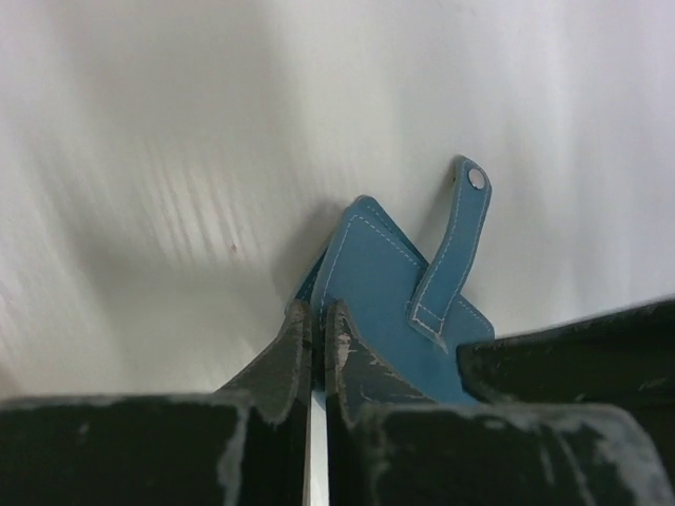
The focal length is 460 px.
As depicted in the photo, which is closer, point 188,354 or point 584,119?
point 188,354

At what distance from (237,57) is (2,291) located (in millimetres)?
99

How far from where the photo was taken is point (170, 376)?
0.494 ft

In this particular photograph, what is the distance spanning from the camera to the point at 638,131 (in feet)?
0.905

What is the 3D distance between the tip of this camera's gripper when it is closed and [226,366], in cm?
4.1

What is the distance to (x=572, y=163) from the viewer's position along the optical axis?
0.811ft

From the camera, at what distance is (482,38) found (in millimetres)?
202

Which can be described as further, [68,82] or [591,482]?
[68,82]

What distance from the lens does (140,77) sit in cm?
13.5

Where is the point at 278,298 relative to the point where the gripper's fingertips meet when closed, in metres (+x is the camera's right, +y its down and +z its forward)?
(-0.016, -0.002, 0.018)

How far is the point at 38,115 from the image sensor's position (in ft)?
0.403

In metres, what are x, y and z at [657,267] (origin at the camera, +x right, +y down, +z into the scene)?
(0.215, 0.010, 0.309)

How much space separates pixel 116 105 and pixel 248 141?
0.136ft

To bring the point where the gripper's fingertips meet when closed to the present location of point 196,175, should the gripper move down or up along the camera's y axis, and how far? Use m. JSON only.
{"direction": "up", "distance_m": 0.044}

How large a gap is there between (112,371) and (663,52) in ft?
1.120

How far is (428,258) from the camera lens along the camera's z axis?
203 millimetres

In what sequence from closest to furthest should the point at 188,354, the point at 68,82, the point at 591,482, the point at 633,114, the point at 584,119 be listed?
the point at 591,482 → the point at 68,82 → the point at 188,354 → the point at 584,119 → the point at 633,114

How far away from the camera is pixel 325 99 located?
0.167 metres

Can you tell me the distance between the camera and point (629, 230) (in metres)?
0.285

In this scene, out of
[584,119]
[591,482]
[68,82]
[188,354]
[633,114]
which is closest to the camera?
[591,482]

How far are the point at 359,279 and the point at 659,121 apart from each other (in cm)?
24.2

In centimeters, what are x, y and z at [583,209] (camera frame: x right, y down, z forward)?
(13.8, -2.5, 25.8)

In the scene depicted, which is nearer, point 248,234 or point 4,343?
point 4,343

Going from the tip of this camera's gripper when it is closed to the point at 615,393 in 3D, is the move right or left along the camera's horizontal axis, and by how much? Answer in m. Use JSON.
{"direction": "right", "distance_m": 0.088}

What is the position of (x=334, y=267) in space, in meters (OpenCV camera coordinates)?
(-0.001, 0.005, 0.162)

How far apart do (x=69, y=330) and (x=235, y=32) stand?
0.107 m

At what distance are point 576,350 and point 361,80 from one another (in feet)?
0.397
